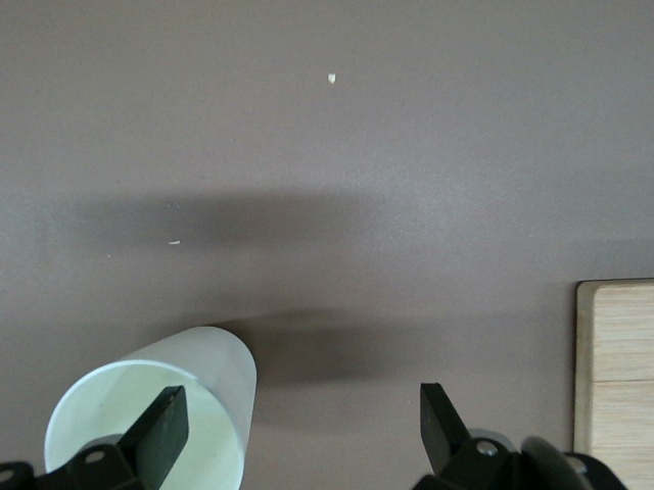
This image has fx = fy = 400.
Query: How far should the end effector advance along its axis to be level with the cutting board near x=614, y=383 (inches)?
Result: About 1.8 inches along the axis.
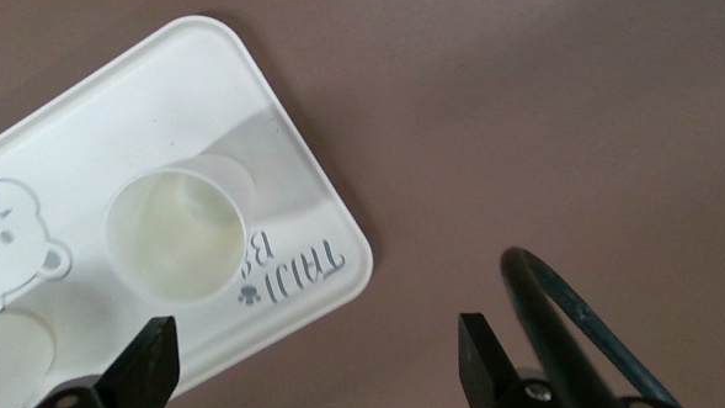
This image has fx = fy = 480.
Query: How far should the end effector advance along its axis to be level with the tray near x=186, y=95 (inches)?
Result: About 6.2 inches along the axis.
